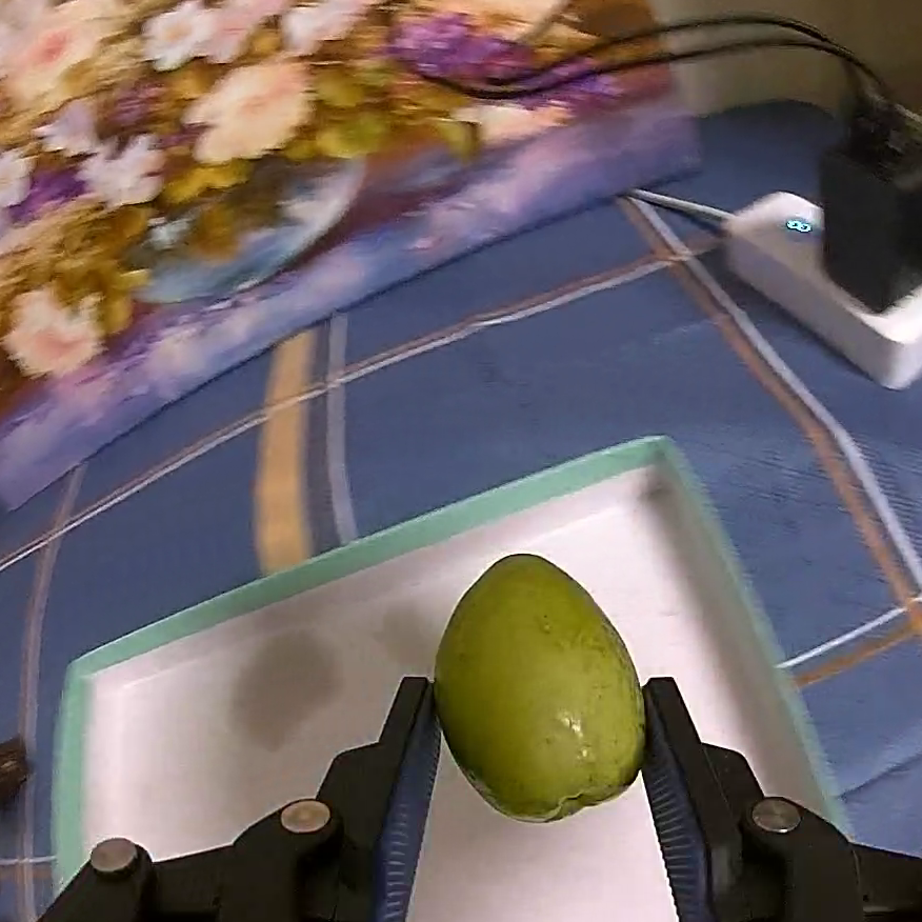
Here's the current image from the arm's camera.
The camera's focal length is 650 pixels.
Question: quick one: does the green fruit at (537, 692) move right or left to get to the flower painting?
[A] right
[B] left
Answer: [B] left

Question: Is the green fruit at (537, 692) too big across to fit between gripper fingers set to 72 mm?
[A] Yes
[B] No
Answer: [B] No

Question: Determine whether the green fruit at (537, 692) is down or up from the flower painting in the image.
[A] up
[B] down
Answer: [B] down

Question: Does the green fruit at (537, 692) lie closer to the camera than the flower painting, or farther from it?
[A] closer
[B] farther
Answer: [A] closer

